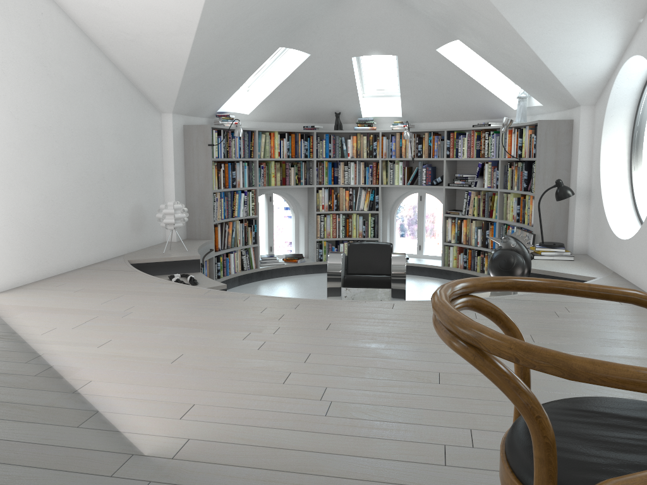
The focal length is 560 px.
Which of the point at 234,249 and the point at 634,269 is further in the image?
the point at 234,249

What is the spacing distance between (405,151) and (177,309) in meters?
5.03

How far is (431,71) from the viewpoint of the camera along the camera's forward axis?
6.98m

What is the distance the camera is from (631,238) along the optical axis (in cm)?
438

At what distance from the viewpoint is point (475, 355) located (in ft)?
2.64

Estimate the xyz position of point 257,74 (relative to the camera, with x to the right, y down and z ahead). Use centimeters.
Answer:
(-86, -198, 731)

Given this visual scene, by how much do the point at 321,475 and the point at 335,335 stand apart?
136cm

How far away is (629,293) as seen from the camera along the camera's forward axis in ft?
3.66

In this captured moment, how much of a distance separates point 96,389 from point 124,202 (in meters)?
3.60

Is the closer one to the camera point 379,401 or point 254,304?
point 379,401

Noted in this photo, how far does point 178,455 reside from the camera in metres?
1.82

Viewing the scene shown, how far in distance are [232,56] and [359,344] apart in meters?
3.94

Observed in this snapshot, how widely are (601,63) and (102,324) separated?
4449 millimetres

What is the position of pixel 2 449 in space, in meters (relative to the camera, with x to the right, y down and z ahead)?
(-1.07, 0.74, 1.86)

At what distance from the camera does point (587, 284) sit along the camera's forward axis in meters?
1.14

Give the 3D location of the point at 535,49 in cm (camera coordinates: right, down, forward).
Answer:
(178, -148, 470)

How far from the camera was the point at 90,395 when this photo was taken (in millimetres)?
2298

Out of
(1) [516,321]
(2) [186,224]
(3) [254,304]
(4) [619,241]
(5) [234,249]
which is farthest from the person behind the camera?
(5) [234,249]

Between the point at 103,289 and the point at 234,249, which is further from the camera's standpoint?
the point at 234,249

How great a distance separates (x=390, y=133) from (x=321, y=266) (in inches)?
86.2

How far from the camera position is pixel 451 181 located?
7.71 metres

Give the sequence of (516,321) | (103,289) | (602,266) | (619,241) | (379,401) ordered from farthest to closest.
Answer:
1. (602,266)
2. (619,241)
3. (103,289)
4. (516,321)
5. (379,401)

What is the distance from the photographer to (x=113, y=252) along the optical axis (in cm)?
549
